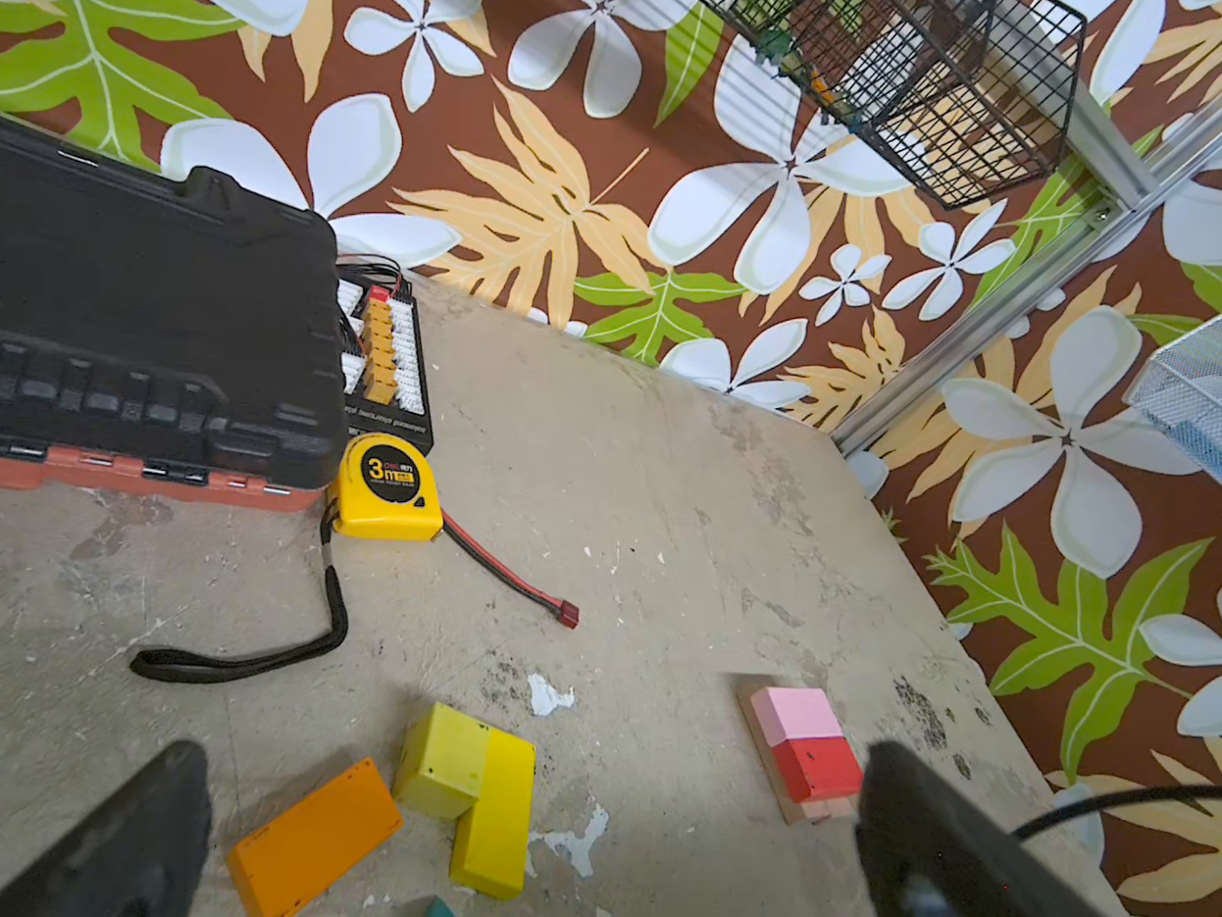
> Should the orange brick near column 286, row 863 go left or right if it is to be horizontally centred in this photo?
right
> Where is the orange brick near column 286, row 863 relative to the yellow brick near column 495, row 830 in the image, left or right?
left
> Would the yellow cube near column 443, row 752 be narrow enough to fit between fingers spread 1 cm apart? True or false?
false
